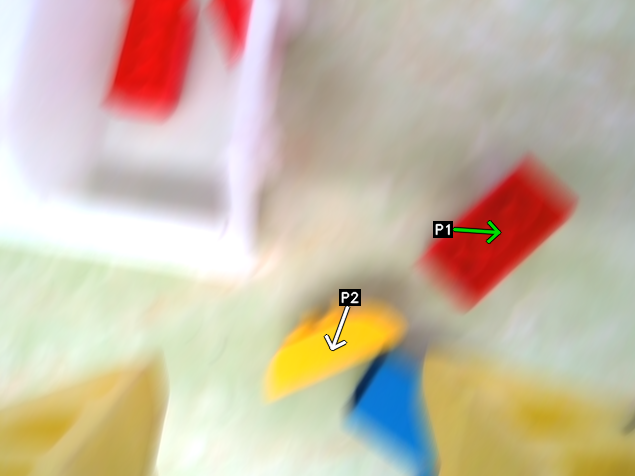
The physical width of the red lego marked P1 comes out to 3.2 cm.
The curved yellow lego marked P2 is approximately 2.1 cm in width.
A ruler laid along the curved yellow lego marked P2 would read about 5.5 cm.
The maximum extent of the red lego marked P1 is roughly 6.5 cm.
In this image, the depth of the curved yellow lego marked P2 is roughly 19.8 cm.
